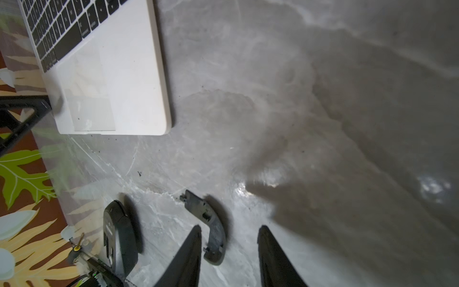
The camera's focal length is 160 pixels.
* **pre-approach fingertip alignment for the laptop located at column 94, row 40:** Left 131 millimetres, up 101 millimetres.
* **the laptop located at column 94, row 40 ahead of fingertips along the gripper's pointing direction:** 117 millimetres.
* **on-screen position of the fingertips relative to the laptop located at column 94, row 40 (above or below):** Below.
